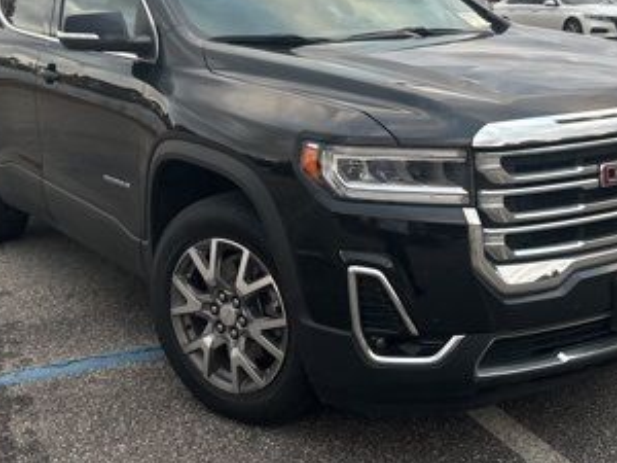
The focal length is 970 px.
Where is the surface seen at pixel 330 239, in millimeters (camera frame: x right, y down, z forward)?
(65, 23, 2903)

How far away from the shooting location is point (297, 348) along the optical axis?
310 centimetres

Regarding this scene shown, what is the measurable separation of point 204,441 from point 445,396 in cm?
96

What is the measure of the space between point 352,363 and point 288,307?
0.28m

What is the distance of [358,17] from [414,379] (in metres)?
1.85

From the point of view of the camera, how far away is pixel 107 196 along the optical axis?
4.20 metres

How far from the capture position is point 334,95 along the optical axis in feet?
10.1

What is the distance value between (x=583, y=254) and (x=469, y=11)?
2067 millimetres

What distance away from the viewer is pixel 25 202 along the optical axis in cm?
518

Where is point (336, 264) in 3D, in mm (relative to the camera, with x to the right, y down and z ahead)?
(84, 96, 2901)

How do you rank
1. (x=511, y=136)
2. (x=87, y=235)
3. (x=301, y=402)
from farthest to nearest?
(x=87, y=235) → (x=301, y=402) → (x=511, y=136)

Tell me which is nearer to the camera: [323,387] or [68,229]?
[323,387]

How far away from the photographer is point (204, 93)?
3.47 m

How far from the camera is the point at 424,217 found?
110 inches

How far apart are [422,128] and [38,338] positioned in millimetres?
2357

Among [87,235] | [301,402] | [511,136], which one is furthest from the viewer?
[87,235]

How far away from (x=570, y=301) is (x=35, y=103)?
3003 mm

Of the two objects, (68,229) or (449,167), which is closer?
(449,167)

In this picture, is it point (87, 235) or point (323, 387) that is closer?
point (323, 387)

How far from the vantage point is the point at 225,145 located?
3.30m

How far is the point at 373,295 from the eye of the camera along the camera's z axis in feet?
9.46

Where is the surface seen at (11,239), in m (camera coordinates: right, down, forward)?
(-1.80, 0.04, 6.04)

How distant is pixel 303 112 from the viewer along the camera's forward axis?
3.05 metres
